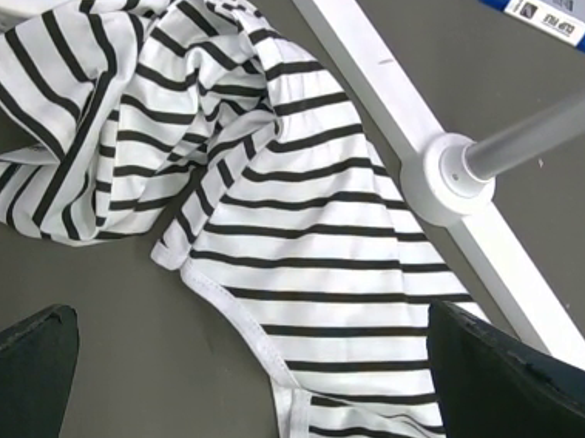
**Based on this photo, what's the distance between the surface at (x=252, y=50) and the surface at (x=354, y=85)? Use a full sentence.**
The direct distance between the surface at (x=252, y=50) and the surface at (x=354, y=85) works out to 15.1 centimeters.

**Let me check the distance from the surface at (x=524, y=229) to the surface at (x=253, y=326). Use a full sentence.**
The direct distance between the surface at (x=524, y=229) and the surface at (x=253, y=326) works out to 22.9 centimeters.

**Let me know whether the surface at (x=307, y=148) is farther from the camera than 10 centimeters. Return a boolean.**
True

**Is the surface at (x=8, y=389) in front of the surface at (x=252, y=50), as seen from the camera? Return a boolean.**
True

